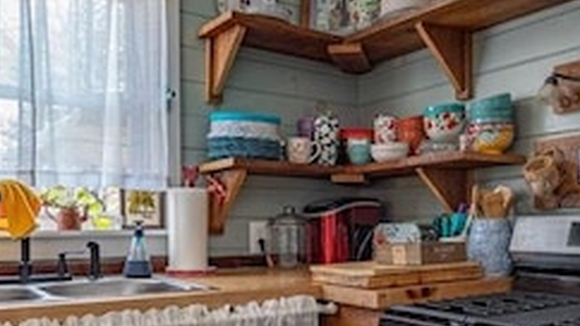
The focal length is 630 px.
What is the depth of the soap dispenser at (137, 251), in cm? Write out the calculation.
Edge pixels: (137, 226), (137, 278)
True span ≈ 17.6 cm
Span in pixels = 278 - 226 = 52 px
Distance from the camera = focal length * true span / span in pixels = 630 * 17.6 / 52 = 213.2 cm
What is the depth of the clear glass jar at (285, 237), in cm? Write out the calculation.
Edge pixels: (285, 207), (285, 268)
True span ≈ 24.0 cm
Span in pixels = 268 - 207 = 61 px
Distance from the camera = focal length * true span / span in pixels = 630 * 24.0 / 61 = 247.9 cm
